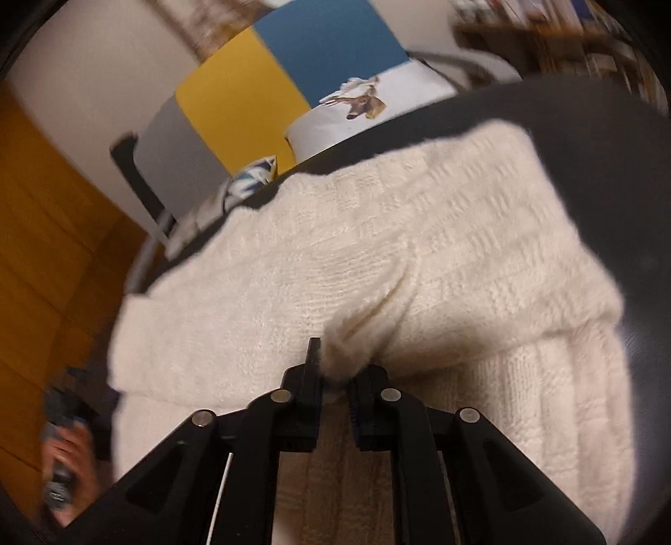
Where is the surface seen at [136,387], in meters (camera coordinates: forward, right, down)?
(0.213, -0.222, 0.123)

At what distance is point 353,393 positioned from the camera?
82 mm

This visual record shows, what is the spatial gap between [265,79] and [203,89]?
23.5 cm

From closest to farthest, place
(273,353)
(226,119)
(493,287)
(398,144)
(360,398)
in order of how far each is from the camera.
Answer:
1. (360,398)
2. (493,287)
3. (273,353)
4. (398,144)
5. (226,119)

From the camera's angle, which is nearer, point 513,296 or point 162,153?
point 513,296

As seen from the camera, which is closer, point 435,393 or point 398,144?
point 435,393

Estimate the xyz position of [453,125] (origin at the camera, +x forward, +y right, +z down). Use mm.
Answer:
(205, 125, -157)

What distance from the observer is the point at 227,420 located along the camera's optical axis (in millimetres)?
68

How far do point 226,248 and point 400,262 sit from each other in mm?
193

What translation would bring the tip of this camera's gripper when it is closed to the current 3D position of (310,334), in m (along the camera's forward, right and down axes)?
(0.017, -0.013, -0.005)

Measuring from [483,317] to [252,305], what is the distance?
6.21 inches

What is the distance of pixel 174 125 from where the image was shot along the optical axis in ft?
2.347

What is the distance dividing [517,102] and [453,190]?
199 millimetres

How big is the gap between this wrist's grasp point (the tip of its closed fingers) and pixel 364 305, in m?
0.029

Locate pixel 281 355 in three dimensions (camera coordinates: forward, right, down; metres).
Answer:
(0.149, -0.030, 0.045)

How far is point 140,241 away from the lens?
1290 millimetres

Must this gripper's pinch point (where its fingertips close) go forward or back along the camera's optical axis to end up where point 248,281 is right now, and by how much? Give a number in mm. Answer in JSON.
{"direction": "forward", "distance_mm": 83}

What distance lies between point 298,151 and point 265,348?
0.646 meters

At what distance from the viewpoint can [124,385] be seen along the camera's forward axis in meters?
0.227

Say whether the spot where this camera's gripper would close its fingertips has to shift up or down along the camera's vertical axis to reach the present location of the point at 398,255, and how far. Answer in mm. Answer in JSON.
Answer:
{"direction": "up", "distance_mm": 51}

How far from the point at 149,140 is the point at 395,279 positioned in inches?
45.74

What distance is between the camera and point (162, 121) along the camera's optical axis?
0.705 metres

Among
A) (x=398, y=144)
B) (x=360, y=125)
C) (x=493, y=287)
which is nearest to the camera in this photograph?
(x=493, y=287)

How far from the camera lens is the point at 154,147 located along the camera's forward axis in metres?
0.774

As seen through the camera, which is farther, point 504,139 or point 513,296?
point 504,139

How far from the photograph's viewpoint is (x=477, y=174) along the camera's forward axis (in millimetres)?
128

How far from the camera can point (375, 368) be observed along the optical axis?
0.303ft
